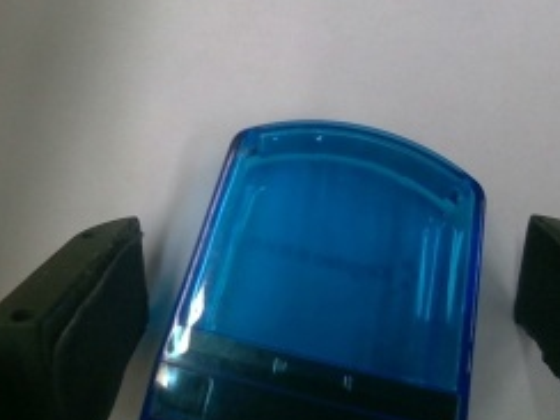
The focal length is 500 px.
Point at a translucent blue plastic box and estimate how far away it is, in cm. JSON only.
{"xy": [329, 292], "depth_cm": 9.3}
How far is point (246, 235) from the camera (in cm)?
9.6
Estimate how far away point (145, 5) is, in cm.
12.3
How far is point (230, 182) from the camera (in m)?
0.099
